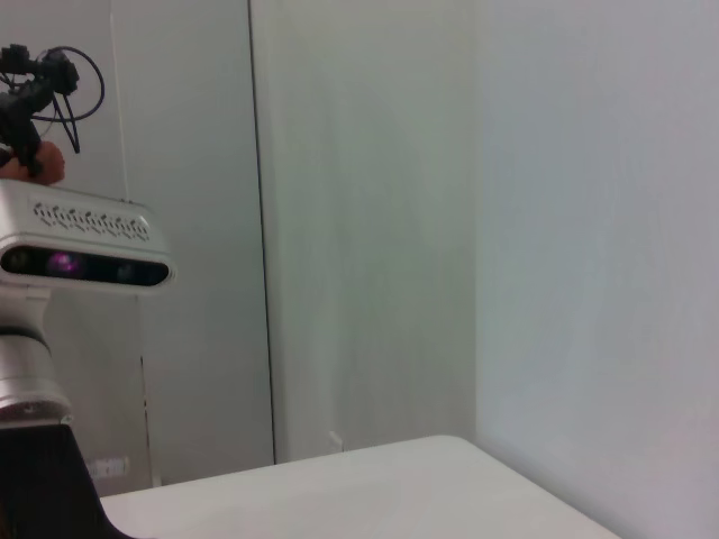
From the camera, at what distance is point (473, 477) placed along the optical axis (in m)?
0.68

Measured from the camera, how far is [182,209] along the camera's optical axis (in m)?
1.88

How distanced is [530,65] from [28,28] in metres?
1.50

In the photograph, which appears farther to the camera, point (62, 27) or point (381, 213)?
point (62, 27)

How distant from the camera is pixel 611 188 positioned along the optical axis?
0.59m

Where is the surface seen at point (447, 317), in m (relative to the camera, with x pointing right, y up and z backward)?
(0.126, -0.071, -1.058)

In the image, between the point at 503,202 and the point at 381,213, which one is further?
the point at 381,213

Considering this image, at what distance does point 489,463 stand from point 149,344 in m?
1.43

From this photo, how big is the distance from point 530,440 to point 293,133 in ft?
3.58

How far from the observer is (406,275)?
1.17 metres

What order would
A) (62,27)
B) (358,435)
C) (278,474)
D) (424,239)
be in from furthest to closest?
(62,27) → (358,435) → (424,239) → (278,474)

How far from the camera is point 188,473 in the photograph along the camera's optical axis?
79.86 inches

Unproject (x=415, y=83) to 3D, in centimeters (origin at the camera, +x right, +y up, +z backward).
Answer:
(7.7, 30.3, -109.6)

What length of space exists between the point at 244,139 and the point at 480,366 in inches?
50.43

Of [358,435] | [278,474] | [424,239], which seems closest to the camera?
[278,474]

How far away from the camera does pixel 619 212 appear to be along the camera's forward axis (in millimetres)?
586

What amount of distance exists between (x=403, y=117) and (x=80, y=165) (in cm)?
105.6

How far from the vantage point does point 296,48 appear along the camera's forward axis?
1557mm

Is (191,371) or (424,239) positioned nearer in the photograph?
(424,239)

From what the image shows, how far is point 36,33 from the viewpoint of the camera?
1725 millimetres

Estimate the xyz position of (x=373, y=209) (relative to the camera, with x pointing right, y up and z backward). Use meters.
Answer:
(0.012, 0.117, -1.269)

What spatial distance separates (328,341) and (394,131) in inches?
21.83

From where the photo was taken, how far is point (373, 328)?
1.31 meters
